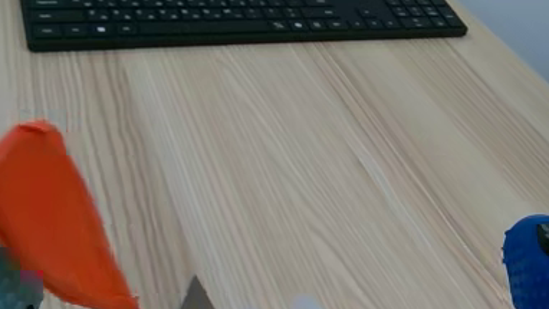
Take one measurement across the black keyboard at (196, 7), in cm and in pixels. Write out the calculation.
True span ≈ 40.4 cm
Edges: (22, 7), (449, 7)
Apparent span = 449 − 22 = 427 px
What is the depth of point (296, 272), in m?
0.333
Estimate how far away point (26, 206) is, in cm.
9.2
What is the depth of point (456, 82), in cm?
51.8
